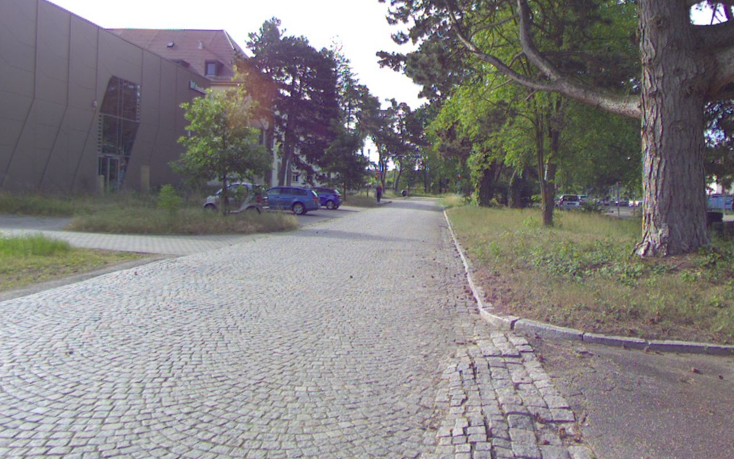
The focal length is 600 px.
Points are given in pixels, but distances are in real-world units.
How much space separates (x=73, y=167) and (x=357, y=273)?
29626mm

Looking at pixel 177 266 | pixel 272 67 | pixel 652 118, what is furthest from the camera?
pixel 272 67

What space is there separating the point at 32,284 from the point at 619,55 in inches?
596

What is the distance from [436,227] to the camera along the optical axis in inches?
911

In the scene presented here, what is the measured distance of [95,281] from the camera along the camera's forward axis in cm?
867

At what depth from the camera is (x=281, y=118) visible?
2741 inches

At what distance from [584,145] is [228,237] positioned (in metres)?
14.5

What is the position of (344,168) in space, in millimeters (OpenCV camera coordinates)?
(-1941, -5245, 53761)

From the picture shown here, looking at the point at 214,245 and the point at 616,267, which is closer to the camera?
the point at 616,267

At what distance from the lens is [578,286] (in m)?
7.40

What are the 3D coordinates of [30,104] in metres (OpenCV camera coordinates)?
(-16.83, -6.05, 30.51)

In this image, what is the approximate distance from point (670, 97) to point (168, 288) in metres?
7.95

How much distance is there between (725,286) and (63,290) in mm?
8307

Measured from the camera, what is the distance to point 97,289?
8.12m

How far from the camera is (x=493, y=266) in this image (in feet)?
34.2

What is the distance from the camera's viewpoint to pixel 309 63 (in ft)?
200

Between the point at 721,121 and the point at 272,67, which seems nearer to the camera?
the point at 721,121

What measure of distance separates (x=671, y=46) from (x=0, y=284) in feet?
34.0

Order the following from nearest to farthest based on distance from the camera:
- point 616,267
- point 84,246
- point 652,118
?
point 616,267
point 652,118
point 84,246

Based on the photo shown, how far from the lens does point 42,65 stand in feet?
103

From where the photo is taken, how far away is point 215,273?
32.6 ft

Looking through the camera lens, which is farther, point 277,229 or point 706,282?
point 277,229

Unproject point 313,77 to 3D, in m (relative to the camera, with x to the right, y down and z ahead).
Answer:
(-5.36, -14.87, 60.52)
